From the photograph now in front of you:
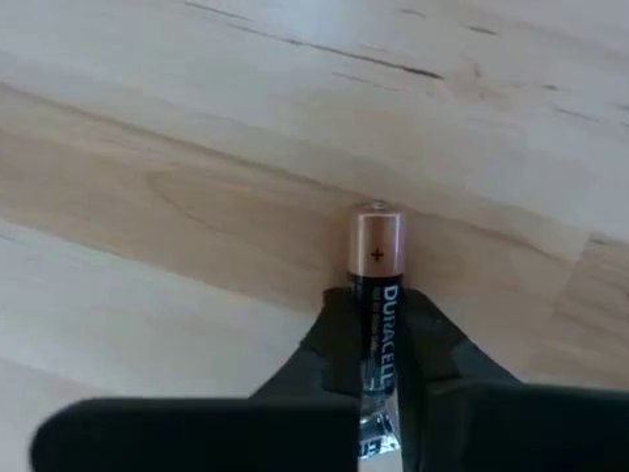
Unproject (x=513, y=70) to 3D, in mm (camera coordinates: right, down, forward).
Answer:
(44, -37, 95)

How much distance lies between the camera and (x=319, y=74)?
0.316 ft

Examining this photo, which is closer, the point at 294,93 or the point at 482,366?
the point at 482,366

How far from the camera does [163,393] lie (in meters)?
0.116

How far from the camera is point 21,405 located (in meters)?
0.118

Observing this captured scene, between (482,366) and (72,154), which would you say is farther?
(72,154)

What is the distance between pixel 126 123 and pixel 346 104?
0.169ft

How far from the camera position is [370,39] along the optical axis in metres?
0.094

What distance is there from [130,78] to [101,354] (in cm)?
7.1

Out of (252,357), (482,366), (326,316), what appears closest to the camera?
(482,366)

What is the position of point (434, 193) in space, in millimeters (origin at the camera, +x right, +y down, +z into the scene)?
(28, -10, 101)

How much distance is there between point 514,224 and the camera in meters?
0.102

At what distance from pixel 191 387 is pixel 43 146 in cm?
7.1

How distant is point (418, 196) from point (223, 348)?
63 millimetres

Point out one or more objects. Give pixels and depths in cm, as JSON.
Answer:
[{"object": "single battery", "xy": [375, 295], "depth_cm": 9.3}]

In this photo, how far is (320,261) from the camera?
0.106 m

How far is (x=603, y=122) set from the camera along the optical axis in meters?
0.096

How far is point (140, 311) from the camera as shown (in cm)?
11.1
